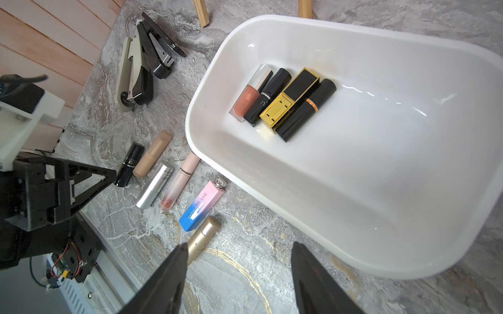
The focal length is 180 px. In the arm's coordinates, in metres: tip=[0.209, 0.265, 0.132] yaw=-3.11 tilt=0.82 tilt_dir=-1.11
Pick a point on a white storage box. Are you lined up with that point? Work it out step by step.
White storage box: at (354, 190)
Going straight down, the gripper lands at: (284, 229)
Gap right in the picture: about 0.073 m
Gap up in the picture: about 0.040 m
Picture right, in the arm's axes = (cos(yaw), sin(yaw)) = (cos(-3.11), sin(-3.11)) = (-1.000, -0.032)
Picture up, in the arm's axes = (-sin(yaw), cos(yaw)) = (0.032, -1.000)
Move = gap right * picture right + gap up * picture up = 0.073 * (-1.000, -0.032) + 0.040 * (0.032, -1.000) = (-0.072, -0.042) m
New position = tip + move = (0.209, 0.265) + (-0.072, -0.042) = (0.137, 0.223) m
Length of the move = sqrt((-0.072)^2 + (-0.042)^2) = 0.083 m
Lined up (within 0.02 m)? 0.083 >= 0.02, so no
